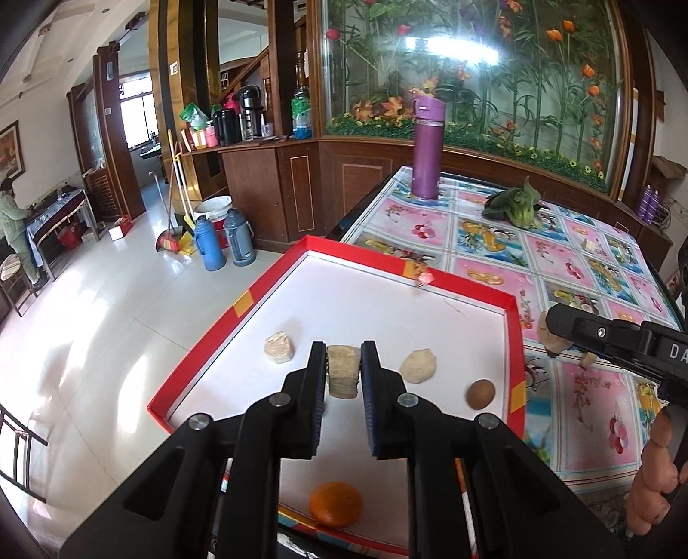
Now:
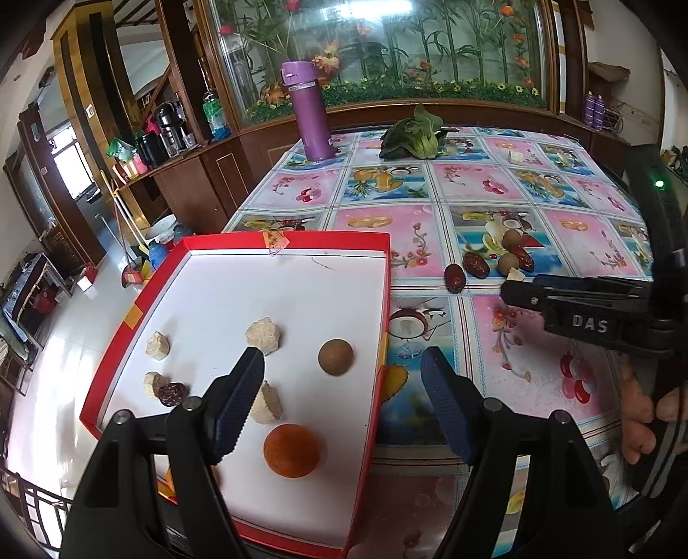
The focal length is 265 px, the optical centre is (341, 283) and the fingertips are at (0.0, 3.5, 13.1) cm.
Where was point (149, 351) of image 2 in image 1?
[270, 351]
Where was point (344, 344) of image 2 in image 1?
[492, 385]
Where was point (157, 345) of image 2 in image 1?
[283, 347]
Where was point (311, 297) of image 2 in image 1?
[450, 336]
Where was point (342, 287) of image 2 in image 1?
[475, 334]
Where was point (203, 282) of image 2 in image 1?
[327, 289]
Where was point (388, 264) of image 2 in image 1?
[517, 324]
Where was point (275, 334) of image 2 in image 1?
[434, 365]
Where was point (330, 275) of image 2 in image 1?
[463, 319]
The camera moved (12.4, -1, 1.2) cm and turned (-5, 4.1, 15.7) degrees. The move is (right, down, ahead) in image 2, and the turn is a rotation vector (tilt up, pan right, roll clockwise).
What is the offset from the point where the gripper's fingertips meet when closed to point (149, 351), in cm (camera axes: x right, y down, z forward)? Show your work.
Match in image 1: (270, 351)
Lens distortion: too large to triangulate
Depth by eye ≈ 19.7 cm
Right of the camera ≈ -18.2 cm
Down from the camera ≈ 6.4 cm
From the fingertips = (right, down, depth) - fingertips = (-18.2, 6.4, 19.7) - (0.0, 3.5, 13.1) = (-18.2, 2.9, 6.6) cm
Would closing now pinch that exact spot? no
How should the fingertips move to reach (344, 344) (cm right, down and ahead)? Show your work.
Match in image 1: (492, 385)
Lens distortion: too large to triangulate
Depth by eye ≈ 18.1 cm
Right of the camera = (x - centre x) · depth / focal length = (344 - 341) · 18.1 / 265 = 0.2 cm
Down from the camera = (y - centre y) · depth / focal length = (344 - 283) · 18.1 / 265 = 4.2 cm
From the fingertips = (right, down, depth) - fingertips = (0.2, 4.2, 18.1) - (0.0, 3.5, 13.1) = (0.2, 0.7, 5.0) cm
Would closing now pinch that exact spot? no
